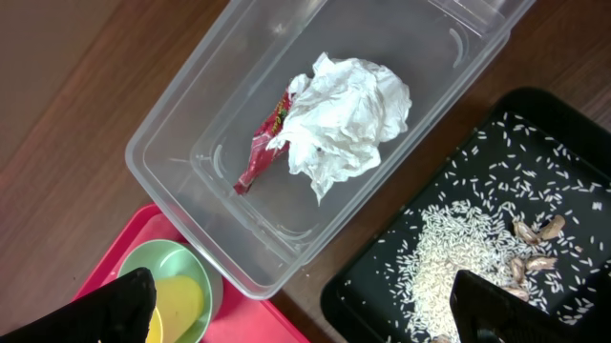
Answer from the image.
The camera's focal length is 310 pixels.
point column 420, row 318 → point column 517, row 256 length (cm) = 10.6
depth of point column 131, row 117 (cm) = 40.4
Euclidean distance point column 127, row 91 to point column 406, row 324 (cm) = 43.4
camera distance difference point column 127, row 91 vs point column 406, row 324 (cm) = 11.0
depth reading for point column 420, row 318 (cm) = 29.6
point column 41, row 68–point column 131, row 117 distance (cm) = 18.6
